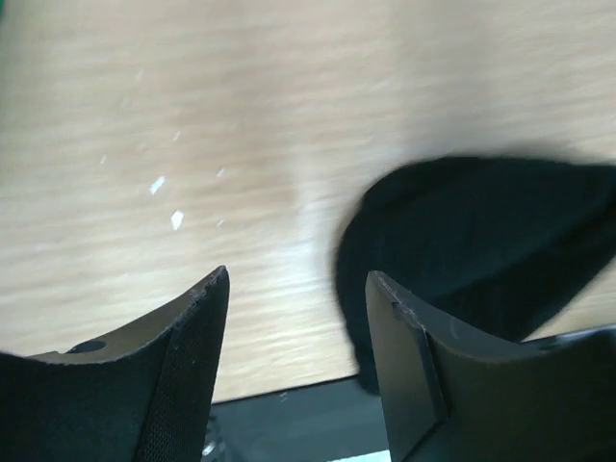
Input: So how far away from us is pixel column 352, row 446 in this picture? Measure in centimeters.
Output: About 47.1 cm from the camera.
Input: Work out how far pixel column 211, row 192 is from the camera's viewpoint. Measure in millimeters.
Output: That's 415 mm.
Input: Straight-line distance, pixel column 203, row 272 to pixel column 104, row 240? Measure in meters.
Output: 0.112 m or so.
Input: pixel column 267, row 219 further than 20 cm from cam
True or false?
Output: True.
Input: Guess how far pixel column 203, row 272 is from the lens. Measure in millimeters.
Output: That's 426 mm.
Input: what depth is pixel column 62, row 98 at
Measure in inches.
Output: Roughly 15.2 in from the viewpoint.
